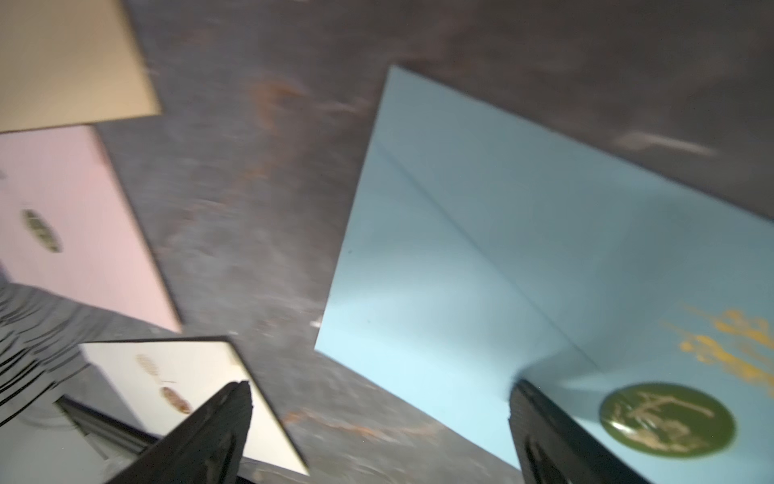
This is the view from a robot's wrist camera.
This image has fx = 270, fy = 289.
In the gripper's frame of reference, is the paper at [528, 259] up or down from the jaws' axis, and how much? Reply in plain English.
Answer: The paper at [528, 259] is 5.0 cm up.
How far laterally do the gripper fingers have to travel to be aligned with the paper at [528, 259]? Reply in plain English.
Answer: 4.1 cm right, approximately.
